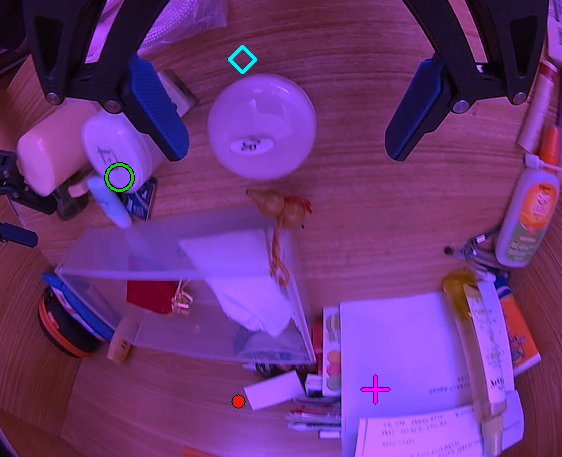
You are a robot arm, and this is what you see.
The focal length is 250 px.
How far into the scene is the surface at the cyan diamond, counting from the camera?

12.0 centimetres

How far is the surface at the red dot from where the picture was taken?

30.5 centimetres

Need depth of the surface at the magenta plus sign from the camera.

18.9 centimetres

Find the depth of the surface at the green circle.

14.5 centimetres

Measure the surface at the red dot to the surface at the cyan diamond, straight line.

41.3 centimetres

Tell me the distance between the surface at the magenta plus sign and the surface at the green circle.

28.8 centimetres

